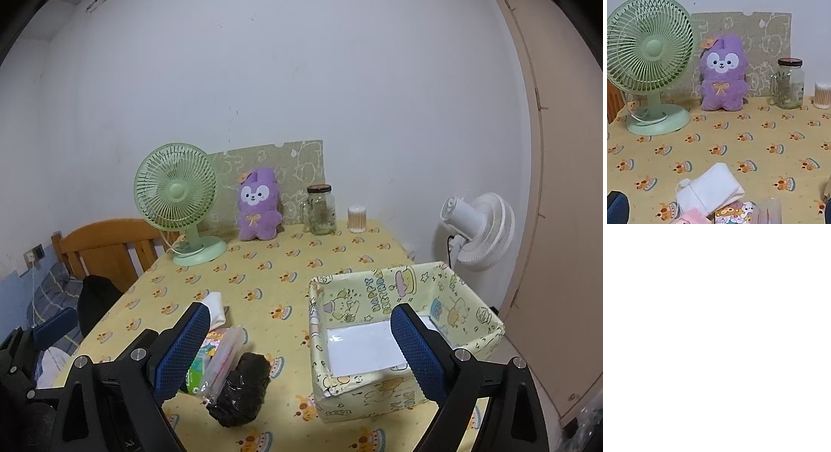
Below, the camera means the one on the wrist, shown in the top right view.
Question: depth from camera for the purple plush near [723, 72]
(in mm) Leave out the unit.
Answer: 654

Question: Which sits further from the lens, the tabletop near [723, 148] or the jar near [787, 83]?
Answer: jar

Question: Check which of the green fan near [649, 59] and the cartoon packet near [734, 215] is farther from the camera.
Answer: green fan

